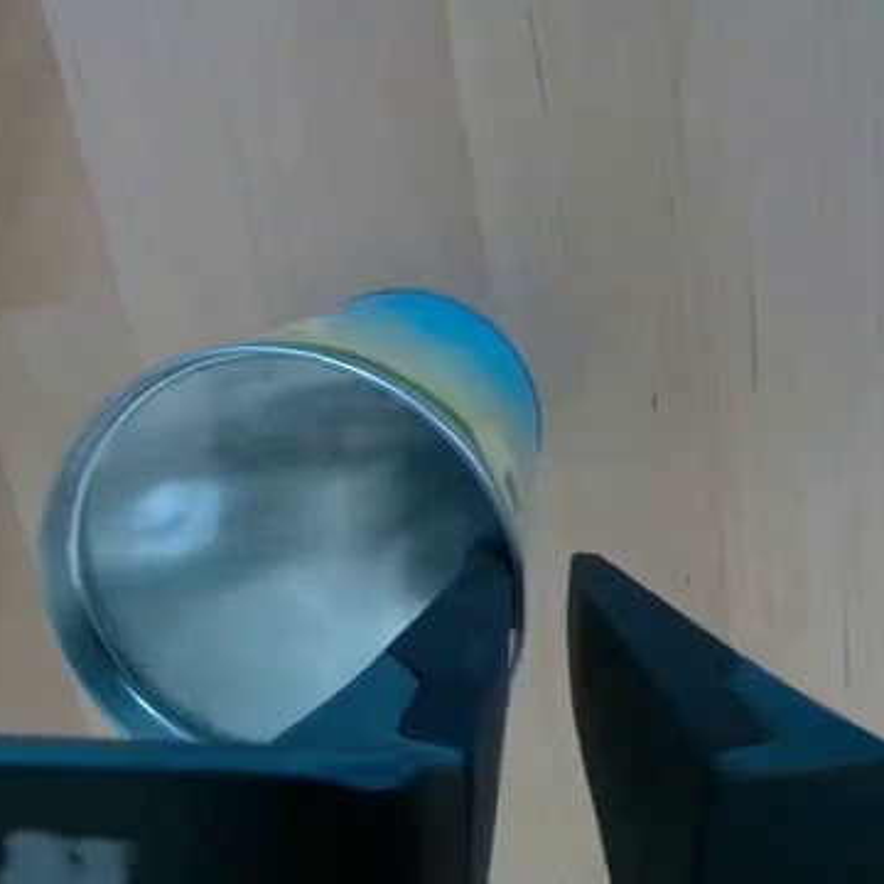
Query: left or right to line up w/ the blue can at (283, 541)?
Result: It's left for the blue can at (283, 541).
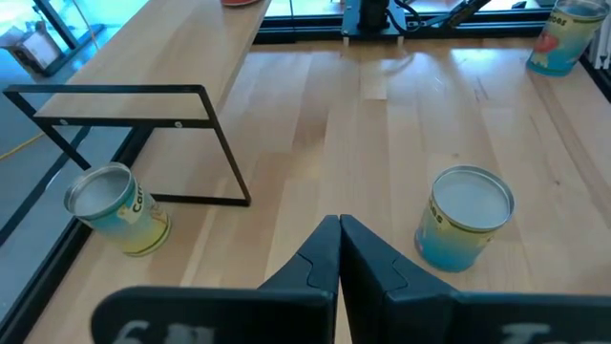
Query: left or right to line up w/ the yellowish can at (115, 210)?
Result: It's left for the yellowish can at (115, 210).
